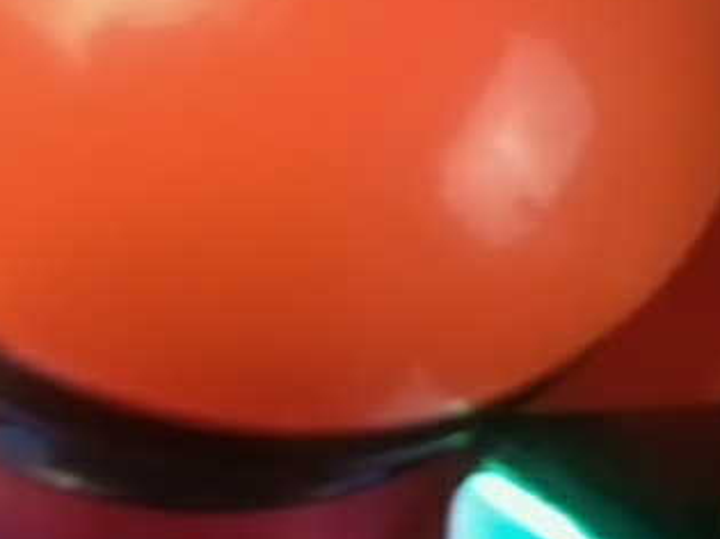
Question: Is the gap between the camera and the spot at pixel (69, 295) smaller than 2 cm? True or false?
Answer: false

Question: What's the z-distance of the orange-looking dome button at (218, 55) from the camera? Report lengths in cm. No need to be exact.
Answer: ~4 cm

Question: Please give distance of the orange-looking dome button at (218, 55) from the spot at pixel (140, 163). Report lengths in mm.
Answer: ~8 mm

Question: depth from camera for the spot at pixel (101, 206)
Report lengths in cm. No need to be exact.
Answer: ~4 cm

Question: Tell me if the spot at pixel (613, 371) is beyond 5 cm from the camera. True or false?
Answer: true

